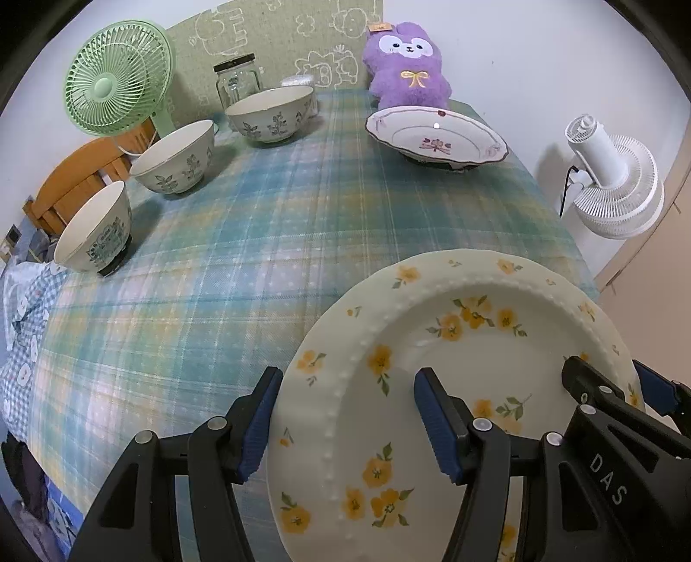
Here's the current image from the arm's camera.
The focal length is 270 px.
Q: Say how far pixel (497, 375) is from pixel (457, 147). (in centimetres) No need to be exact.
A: around 29 centimeters
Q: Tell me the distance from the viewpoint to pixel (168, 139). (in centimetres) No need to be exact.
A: around 26 centimeters
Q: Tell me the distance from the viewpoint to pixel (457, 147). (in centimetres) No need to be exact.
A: around 28 centimeters
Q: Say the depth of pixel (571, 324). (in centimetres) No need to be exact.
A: around 11 centimeters
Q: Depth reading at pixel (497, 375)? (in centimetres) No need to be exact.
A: around 12 centimeters
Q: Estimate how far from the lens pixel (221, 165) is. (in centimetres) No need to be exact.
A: around 31 centimeters
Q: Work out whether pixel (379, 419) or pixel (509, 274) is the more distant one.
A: pixel (509, 274)
